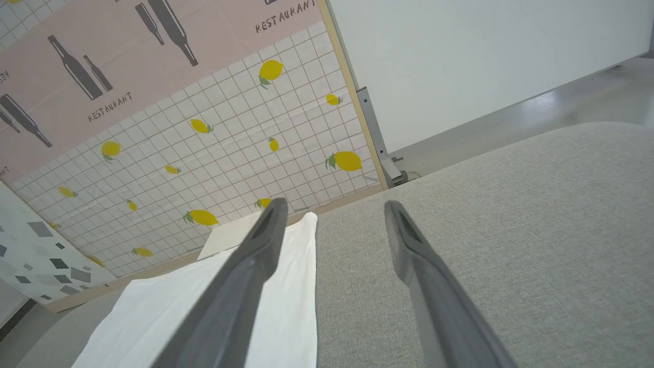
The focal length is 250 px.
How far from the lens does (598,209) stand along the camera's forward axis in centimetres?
22.7

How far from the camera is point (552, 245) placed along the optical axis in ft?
0.702

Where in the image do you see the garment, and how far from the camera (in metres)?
[292, 306], 0.259 metres

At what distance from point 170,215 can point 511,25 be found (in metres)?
1.381

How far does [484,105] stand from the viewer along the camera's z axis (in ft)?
3.138

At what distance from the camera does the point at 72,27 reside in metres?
0.623

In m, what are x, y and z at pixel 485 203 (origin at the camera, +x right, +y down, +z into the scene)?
(0.179, 0.023, 0.283)

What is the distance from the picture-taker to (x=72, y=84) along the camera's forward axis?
2.268 feet

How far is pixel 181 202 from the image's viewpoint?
91.0 cm

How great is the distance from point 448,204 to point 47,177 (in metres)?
1.248

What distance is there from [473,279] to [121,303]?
50.7cm

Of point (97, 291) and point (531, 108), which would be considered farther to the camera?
point (97, 291)

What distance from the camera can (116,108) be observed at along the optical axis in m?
0.734

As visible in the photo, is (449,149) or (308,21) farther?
(449,149)

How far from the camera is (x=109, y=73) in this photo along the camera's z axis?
68.5 cm

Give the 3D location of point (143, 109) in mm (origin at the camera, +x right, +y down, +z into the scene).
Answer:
(-555, -222, 739)

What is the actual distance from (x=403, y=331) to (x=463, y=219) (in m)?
0.141

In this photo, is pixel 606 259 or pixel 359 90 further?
pixel 359 90
